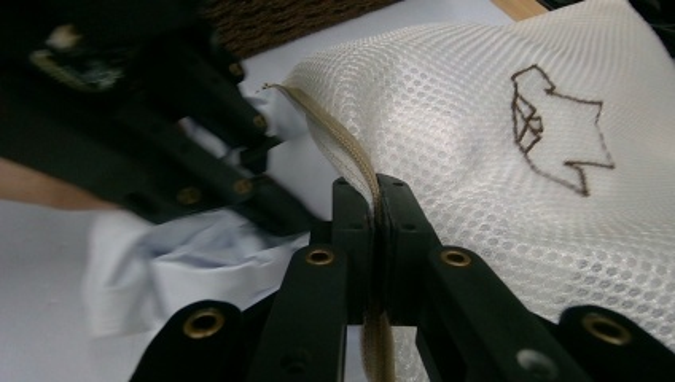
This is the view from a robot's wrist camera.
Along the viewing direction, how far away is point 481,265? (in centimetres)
7.0 centimetres
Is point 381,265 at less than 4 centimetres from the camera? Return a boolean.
false
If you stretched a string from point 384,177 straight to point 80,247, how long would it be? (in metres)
0.185 metres
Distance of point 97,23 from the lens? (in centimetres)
7.2 centimetres
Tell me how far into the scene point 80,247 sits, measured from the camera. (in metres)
0.196 metres
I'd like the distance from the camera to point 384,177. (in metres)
0.115 metres
